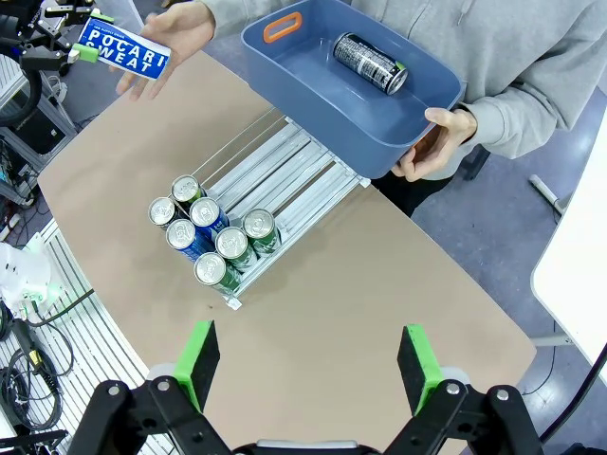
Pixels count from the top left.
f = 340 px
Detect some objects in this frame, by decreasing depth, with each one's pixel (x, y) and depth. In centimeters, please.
1. metal can rack: [292, 176]; 70.6 cm
2. green soda can: [186, 190]; 57.5 cm
3. black soda can: [162, 211]; 56.2 cm
4. blue soda can: [206, 213]; 54.2 cm
5. green soda can: [259, 225]; 53.5 cm
6. blue soda can: [181, 234]; 53.3 cm
7. green soda can: [231, 243]; 52.7 cm
8. green soda can: [211, 269]; 51.4 cm
9. black soda can: [387, 74]; 44.7 cm

